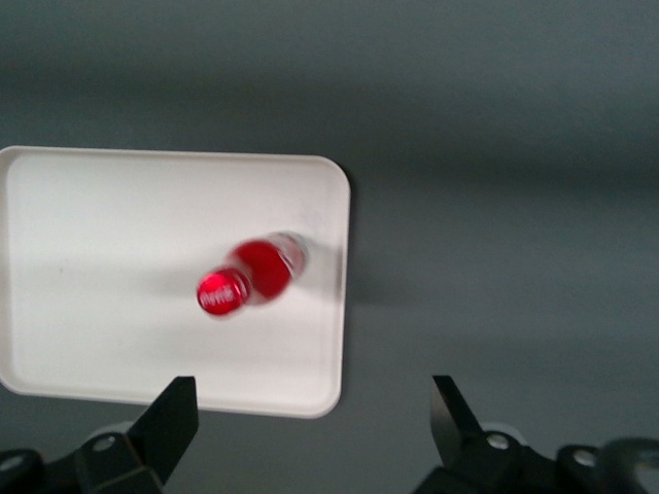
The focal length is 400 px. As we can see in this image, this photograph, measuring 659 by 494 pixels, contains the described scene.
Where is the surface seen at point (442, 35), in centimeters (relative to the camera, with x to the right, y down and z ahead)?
(10.4, -20.5, 38.0)

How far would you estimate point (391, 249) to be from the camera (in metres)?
0.40

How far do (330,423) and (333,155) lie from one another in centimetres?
28.1

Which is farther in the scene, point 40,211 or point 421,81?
point 40,211

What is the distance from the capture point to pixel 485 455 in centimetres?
9.0

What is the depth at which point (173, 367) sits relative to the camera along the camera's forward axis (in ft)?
1.39

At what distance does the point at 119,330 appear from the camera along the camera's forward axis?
1.387 feet

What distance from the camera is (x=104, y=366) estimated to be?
0.43 meters

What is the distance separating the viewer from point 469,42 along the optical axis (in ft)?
1.25

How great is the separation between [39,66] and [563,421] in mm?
654

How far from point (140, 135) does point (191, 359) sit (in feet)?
0.79

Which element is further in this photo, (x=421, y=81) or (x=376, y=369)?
(x=376, y=369)

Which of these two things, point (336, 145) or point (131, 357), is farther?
point (131, 357)

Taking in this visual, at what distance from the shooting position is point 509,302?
401mm

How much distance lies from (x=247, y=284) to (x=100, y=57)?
1.069 ft

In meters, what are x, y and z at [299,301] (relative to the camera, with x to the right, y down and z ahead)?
(-0.036, 0.055, 0.411)

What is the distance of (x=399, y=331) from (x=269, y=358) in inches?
5.46

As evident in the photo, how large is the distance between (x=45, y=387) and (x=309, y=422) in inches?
11.55

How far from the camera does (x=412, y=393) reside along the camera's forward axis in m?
0.41

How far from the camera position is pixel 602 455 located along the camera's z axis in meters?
0.09

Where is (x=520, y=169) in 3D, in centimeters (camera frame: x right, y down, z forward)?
(18.3, -7.7, 38.9)
